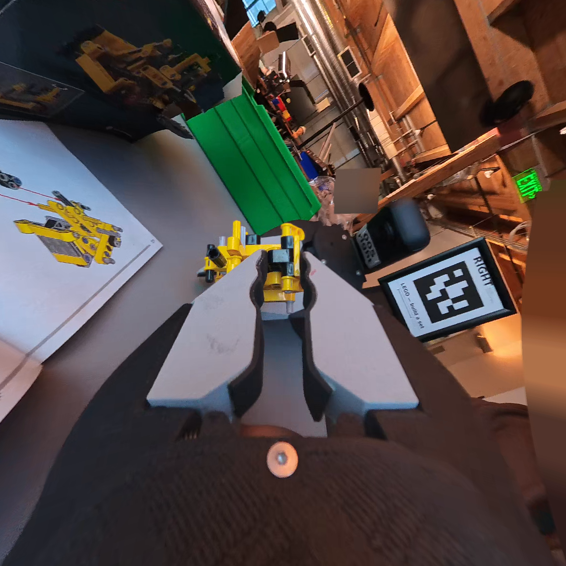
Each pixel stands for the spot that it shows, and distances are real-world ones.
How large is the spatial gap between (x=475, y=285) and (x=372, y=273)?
2.429 metres

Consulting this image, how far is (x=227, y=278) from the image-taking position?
0.109 m

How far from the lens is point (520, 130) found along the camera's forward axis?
3.074m

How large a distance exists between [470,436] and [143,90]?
250 mm

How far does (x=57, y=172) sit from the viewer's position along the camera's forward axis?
15.6cm

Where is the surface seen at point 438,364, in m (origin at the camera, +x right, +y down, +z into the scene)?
(0.044, 0.023, 0.073)

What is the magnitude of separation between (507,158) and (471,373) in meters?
3.409

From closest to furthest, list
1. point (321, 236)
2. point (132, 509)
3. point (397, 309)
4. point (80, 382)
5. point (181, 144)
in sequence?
point (132, 509) < point (80, 382) < point (321, 236) < point (181, 144) < point (397, 309)

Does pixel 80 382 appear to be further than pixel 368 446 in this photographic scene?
Yes

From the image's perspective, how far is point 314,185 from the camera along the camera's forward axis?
0.830m

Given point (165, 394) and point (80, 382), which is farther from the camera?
point (80, 382)

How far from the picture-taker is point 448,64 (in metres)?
3.084

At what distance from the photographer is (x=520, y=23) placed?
2.773m

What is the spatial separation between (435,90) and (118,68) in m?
4.347

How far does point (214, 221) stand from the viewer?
313mm

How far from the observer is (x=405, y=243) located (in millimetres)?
197

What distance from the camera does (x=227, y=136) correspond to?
378 mm

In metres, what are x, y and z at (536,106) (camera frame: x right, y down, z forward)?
(2.983, -2.075, 2.991)

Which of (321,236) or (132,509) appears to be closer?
(132,509)

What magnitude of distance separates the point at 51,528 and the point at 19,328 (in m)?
0.091

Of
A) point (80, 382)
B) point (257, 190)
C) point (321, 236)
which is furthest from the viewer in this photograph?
point (257, 190)

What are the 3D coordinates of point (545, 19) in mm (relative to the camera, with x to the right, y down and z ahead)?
(2659, -2664, 2556)

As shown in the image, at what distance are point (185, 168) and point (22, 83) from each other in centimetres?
19.0
